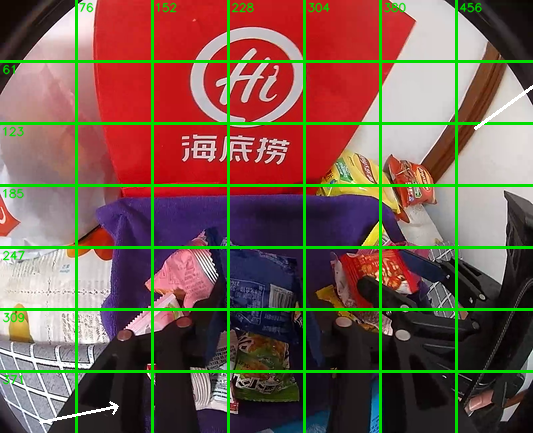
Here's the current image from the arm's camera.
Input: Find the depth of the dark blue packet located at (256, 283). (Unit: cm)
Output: 9.7 centimeters.
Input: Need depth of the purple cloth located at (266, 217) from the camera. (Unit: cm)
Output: 23.2 centimeters.
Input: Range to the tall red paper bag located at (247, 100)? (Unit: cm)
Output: 13.1 centimeters.
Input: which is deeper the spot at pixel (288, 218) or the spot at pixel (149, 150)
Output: The spot at pixel (288, 218).
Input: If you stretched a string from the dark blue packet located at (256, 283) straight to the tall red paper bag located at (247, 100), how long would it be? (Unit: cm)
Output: 12.8 centimeters.
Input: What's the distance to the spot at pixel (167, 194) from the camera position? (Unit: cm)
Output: 18.6 centimeters.
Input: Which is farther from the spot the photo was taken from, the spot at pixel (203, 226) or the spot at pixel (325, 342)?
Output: The spot at pixel (203, 226).
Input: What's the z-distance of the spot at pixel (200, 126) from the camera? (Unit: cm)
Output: 14.1 centimeters.
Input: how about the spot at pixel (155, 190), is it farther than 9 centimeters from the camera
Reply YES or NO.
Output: YES.
